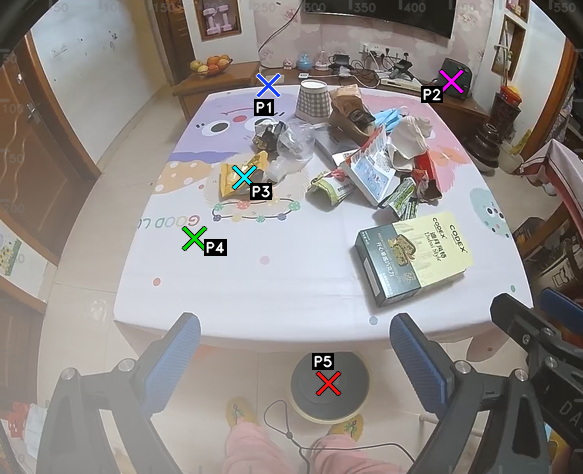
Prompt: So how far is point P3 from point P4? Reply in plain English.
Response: From point P3 to point P4 it is 11.9 centimeters.

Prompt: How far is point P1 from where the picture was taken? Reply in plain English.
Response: The image puts point P1 at a depth of 128.7 centimeters.

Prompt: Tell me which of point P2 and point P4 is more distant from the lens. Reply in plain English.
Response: Of point P2 and point P4, the more distant from the viewpoint is point P2.

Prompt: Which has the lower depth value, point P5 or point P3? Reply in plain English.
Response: Comparing point P5 with point P3, the nearer to the camera is point P3.

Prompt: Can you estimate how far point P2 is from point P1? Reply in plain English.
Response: The distance from point P1 to point P2 is 133.6 centimeters.

